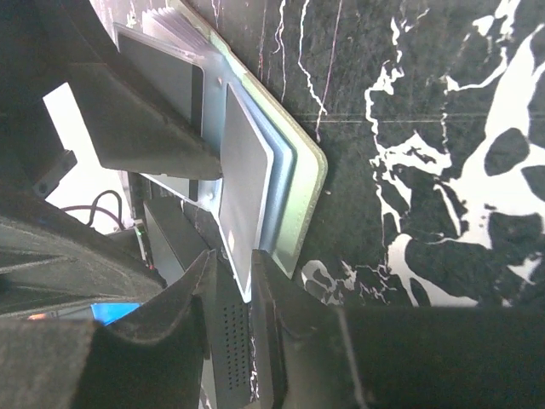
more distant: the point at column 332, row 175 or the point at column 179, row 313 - the point at column 332, row 175
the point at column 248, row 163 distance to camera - 15.1 cm
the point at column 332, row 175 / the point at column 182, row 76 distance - 9.6 cm
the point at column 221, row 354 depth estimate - 22.4 cm
